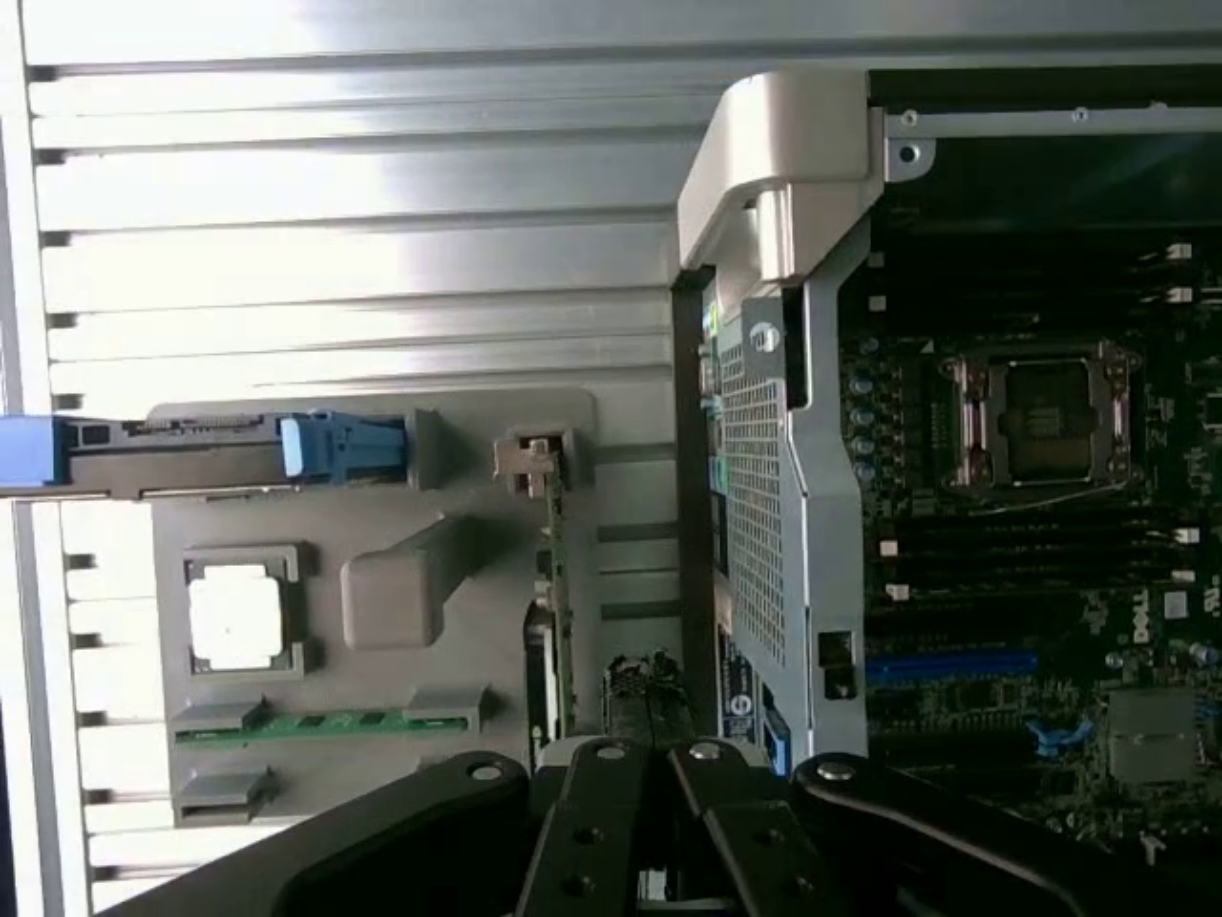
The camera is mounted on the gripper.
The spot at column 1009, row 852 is 0.290 m above the table.
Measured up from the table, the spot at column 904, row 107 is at 0.161 m.
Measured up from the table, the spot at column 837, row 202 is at 0.159 m.
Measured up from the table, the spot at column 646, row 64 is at 0.000 m.
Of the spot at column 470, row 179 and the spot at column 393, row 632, the spot at column 470, row 179 is lower.
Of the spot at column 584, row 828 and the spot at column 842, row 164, the spot at column 584, row 828 is higher.
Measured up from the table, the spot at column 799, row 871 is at 0.295 m.
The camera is 0.372 m above the table.
